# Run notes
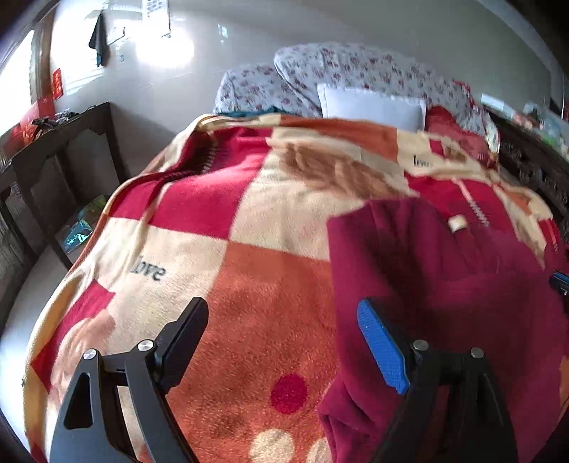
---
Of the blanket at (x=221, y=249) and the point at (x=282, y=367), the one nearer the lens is the point at (x=282, y=367).
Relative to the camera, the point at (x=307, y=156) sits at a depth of 29.3 cm.
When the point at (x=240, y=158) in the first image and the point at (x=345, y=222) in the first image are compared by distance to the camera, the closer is the point at (x=345, y=222) in the first image.
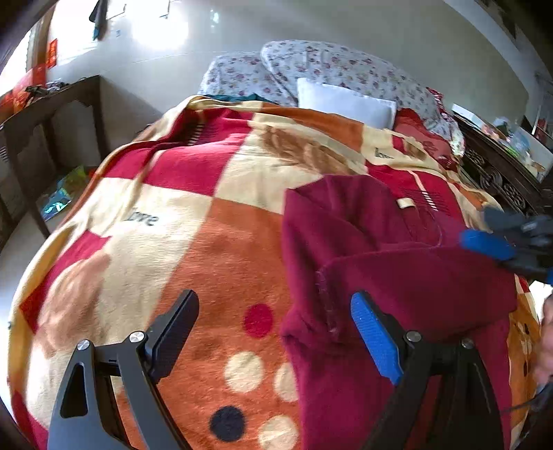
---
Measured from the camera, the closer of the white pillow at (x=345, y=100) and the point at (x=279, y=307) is the point at (x=279, y=307).
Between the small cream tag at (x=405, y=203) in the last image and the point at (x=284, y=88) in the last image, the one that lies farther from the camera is the point at (x=284, y=88) in the last image.
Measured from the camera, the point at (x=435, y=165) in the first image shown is 35.5 cm away.
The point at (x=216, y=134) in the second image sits 37.8 cm from the camera.
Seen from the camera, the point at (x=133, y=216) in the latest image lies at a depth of 21.8 cm.
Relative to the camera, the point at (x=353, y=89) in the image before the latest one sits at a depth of 61.6 cm.
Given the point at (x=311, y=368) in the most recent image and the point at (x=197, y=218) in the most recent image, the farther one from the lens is the point at (x=197, y=218) in the most recent image.
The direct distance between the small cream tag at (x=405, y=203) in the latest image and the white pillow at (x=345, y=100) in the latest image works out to 57.4 cm.
